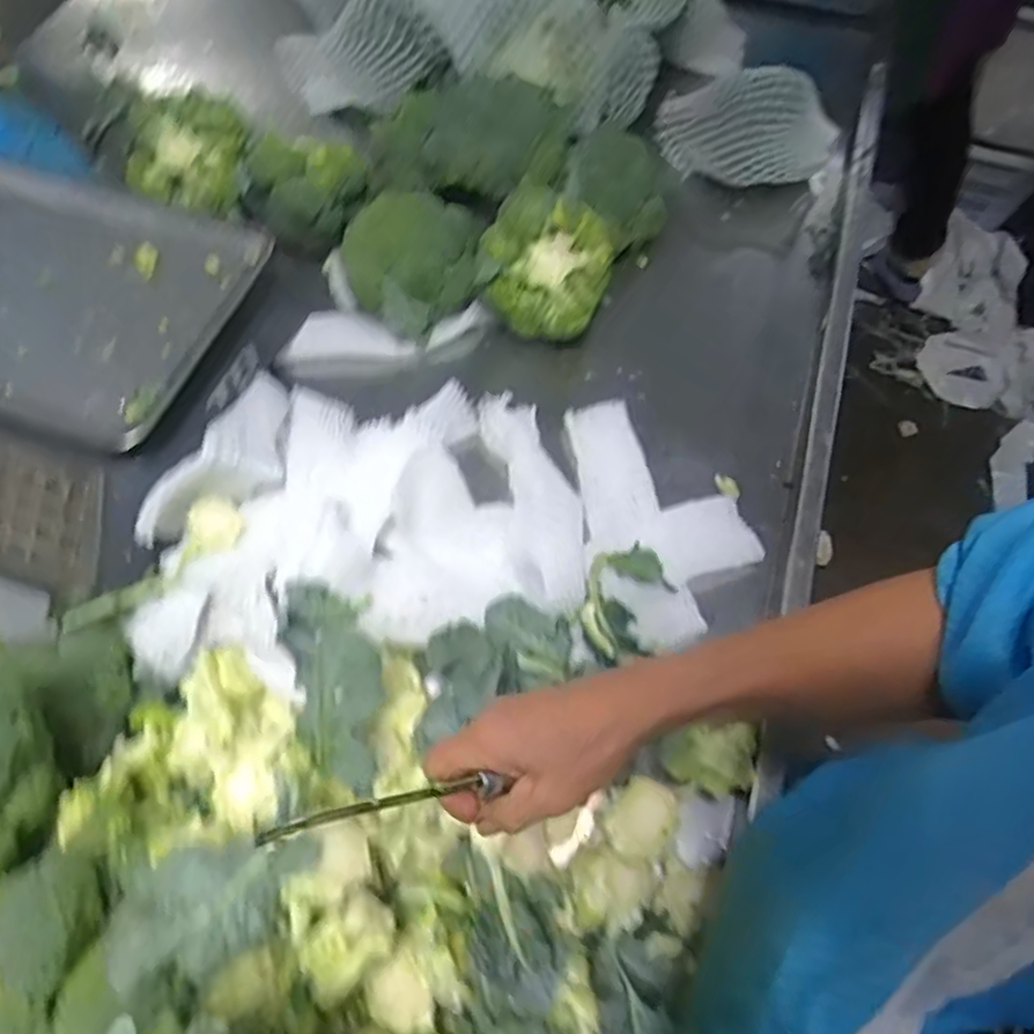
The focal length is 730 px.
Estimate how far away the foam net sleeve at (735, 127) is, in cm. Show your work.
Opposite edges: (659, 150), (836, 124)
True span ≈ 20.5 cm
Apparent span = sqrt((836 - 659)^2 + (150 - 124)^2) = 179 px
Depth = focal length * true span / apparent span = 730 * 20.5 / 179 = 83.6 cm
